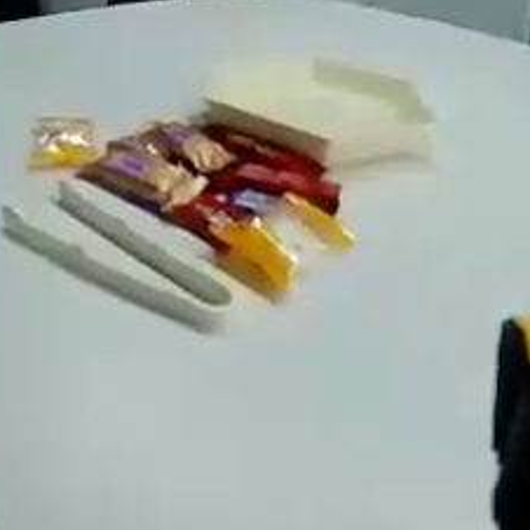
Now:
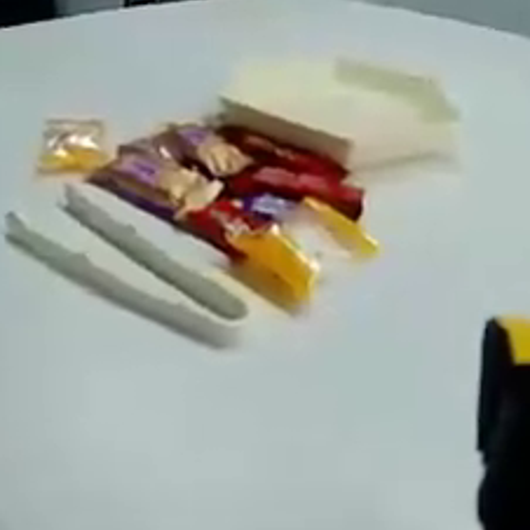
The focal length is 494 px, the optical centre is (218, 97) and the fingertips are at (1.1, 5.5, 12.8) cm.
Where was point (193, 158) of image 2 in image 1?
[179, 154]
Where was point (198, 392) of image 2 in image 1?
[187, 379]
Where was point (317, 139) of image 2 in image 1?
[297, 137]
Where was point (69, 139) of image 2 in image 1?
[59, 136]
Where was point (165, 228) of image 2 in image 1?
[153, 221]
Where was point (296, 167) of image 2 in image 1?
[276, 164]
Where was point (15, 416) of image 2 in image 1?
[13, 404]
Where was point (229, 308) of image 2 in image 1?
[213, 294]
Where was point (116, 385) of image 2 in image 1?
[110, 368]
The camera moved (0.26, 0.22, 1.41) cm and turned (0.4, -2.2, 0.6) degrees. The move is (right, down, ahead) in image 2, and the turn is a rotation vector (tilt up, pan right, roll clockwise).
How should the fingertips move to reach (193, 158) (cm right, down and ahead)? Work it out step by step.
In image 1: (179, 154)
Lens distortion: small
Without the rotation = (179, 154) rotated by (-0.4, 2.2, -0.6) degrees = (199, 158)
Disparity in x = 199 - 193 = 6 px, too small to triangulate
Depth by eye ~ 33.0 cm
Right of the camera = (x - centre x) * depth / focal length = (193 - 218) * 33.0 / 494 = -1.7 cm
Down from the camera = (y - centre y) * depth / focal length = (158 - 97) * 33.0 / 494 = 4.1 cm
Offset = (right, down, depth) - fingertips = (-1.7, 4.1, 33.0) - (1.1, 5.5, 12.8) = (-2.8, -1.4, 20.2) cm
Would closing now pinch that exact spot? no
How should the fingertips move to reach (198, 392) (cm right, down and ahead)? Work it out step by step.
In image 1: (187, 379)
Lens distortion: too large to triangulate
Depth by eye ~ 16.5 cm
Right of the camera ~ -0.8 cm
Down from the camera ~ 11.4 cm
Offset = (right, down, depth) - fingertips = (-0.8, 11.4, 16.5) - (1.1, 5.5, 12.8) = (-1.9, 5.9, 3.7) cm
Would closing now pinch that exact spot? no
